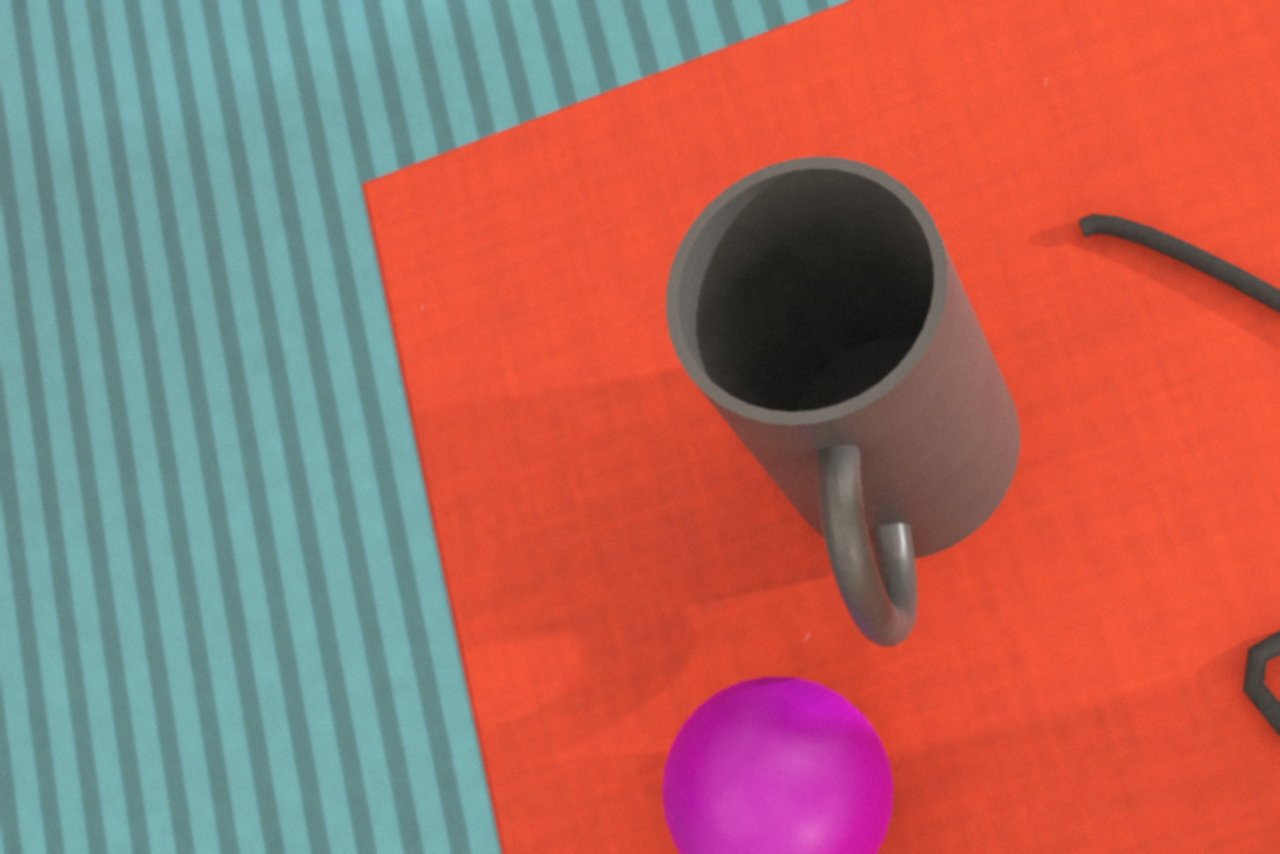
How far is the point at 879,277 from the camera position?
576 mm

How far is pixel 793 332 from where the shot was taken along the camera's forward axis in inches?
23.27

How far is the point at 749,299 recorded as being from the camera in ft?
1.84

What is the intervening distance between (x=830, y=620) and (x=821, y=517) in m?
0.10

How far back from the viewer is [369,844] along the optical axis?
1297 millimetres

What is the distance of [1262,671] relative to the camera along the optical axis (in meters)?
0.56

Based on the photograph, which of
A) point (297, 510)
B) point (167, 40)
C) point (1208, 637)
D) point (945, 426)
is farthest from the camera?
point (167, 40)

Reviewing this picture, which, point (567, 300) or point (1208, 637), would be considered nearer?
point (1208, 637)

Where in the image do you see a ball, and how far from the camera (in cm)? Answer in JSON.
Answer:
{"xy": [777, 774], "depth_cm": 53.2}

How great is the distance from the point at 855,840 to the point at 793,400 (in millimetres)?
130

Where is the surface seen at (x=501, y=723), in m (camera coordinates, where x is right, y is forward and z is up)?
(-0.038, 0.617, -0.081)

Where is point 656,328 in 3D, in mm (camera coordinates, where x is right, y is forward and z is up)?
(5, 642, 28)

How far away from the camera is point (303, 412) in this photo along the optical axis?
55.25 inches

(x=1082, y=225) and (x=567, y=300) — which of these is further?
(x=567, y=300)

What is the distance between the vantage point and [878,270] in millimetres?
572

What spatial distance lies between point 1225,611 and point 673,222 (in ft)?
0.63

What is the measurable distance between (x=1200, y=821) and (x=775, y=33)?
25.6 cm

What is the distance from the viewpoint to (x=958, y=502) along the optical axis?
22.52 inches
